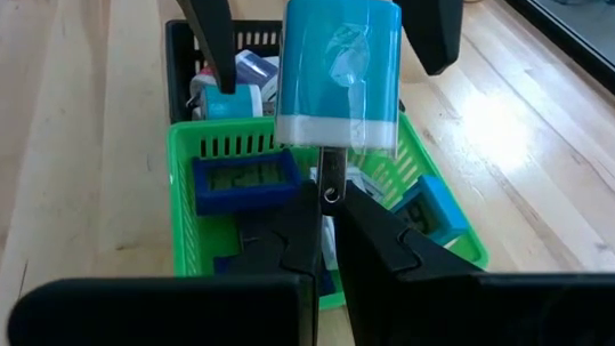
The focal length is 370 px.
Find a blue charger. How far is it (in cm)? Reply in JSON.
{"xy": [429, 210], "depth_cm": 20.1}
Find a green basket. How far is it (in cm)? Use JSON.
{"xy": [234, 138], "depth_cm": 22.3}
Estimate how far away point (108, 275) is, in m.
0.203
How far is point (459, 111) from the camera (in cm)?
35.6
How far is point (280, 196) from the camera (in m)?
0.214
